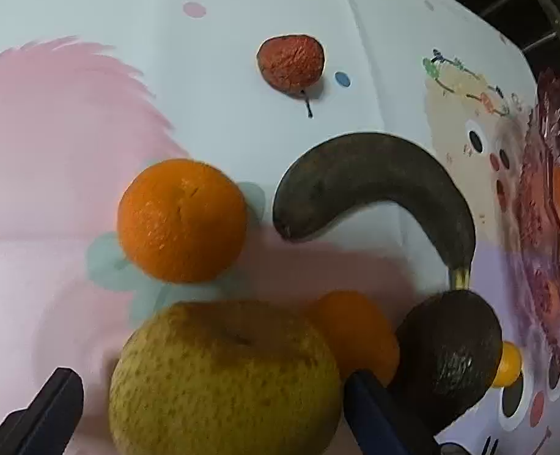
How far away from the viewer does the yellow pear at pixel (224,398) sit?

approximately 80 mm

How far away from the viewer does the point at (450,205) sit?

approximately 187 mm

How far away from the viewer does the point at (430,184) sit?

approximately 181 mm

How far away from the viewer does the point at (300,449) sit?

approximately 87 mm

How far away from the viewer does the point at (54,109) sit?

approximately 132 mm

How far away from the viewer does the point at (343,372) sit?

approximately 126 mm

